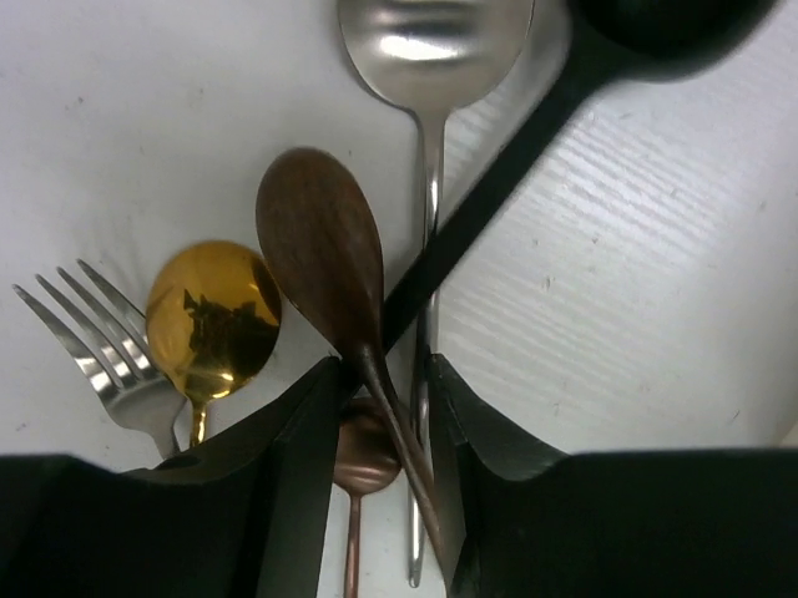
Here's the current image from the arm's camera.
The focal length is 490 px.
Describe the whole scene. Several utensils lie overlapping on a pale surface, seen from above past two black gripper fingers. They include a silver fork, a gold spoon, a dark brown spoon, a small copper-coloured spoon, a large silver spoon and a black utensil with a long handle.
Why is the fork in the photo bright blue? It isn't blue; it's silver.
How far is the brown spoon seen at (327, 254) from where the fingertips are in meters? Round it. around 0.04 meters
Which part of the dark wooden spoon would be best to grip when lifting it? Its long, thin handle.
